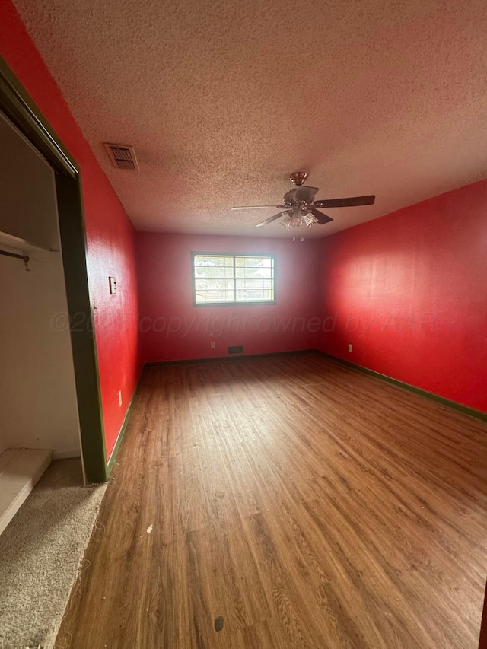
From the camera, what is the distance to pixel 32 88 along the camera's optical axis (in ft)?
3.21

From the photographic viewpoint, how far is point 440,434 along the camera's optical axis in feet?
7.20

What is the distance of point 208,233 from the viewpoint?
4141mm

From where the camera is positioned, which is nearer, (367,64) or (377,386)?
(367,64)

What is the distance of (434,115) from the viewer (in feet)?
4.64

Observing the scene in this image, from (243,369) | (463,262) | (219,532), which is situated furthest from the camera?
(243,369)

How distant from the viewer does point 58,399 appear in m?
1.81

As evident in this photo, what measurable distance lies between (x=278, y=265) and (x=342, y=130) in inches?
125

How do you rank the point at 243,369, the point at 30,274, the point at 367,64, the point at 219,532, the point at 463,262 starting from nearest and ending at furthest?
the point at 367,64 → the point at 219,532 → the point at 30,274 → the point at 463,262 → the point at 243,369

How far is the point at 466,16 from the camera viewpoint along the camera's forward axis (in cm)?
91

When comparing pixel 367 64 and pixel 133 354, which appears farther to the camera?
pixel 133 354

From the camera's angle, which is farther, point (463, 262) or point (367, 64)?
point (463, 262)

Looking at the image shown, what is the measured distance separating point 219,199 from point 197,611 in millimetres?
3165

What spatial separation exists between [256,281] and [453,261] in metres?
2.99

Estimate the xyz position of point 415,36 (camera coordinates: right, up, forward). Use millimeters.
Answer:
(737, 1229, 986)

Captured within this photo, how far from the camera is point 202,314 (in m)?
4.43

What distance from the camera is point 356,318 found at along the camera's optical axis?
401 cm

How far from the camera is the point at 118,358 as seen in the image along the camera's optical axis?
7.37ft

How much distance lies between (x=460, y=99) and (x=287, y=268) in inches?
138

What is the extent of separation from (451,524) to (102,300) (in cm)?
273

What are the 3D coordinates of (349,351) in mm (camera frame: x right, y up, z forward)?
(1925, -497, 4184)

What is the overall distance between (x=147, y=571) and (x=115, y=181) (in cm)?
288

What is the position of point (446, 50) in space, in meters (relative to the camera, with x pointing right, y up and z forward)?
(0.92, 1.24, 1.04)
